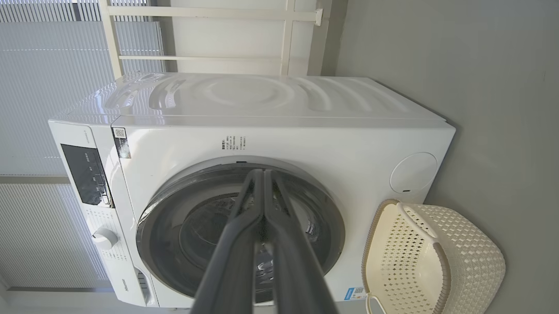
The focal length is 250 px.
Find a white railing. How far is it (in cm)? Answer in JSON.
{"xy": [289, 15], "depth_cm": 114.1}
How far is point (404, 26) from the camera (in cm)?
70.0
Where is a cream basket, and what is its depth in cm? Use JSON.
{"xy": [448, 267], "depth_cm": 36.8}
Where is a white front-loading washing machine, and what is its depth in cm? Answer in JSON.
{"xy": [165, 138], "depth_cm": 46.6}
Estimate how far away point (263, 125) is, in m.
0.48
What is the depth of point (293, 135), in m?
0.49
